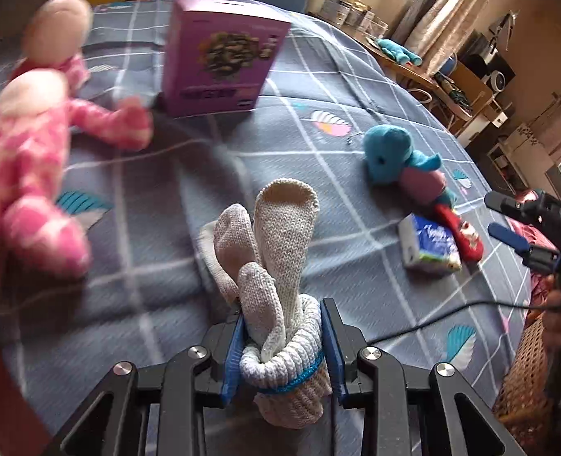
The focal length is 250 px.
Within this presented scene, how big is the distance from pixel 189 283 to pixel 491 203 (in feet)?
0.861

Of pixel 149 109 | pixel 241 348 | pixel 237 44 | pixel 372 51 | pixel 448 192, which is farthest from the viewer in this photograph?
pixel 372 51

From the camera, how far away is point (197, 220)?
0.169 m

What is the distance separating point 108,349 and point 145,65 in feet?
1.199

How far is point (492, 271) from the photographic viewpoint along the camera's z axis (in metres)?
0.294

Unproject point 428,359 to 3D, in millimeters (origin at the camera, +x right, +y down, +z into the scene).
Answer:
(132, 115, 174)

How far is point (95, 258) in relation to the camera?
12.9 centimetres

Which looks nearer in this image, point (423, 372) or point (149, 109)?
point (423, 372)

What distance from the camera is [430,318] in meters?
0.199

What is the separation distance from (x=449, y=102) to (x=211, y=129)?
1684 millimetres

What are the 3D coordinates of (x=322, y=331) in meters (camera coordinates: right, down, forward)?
(0.018, 0.044, 0.101)

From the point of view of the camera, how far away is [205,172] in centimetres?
18.9

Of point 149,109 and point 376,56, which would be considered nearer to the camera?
point 149,109

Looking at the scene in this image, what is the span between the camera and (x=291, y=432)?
0.115 meters

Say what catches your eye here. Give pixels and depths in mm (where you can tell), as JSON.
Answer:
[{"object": "grey checked bedspread", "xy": [326, 182], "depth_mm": 246}, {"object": "wicker basket", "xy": [525, 379]}, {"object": "white knitted glove", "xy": [281, 255], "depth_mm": 105}, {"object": "pink spotted plush doll", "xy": [10, 157]}]

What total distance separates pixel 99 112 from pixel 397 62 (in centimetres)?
98.4

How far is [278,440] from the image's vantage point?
0.110 meters

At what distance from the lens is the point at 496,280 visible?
0.940ft
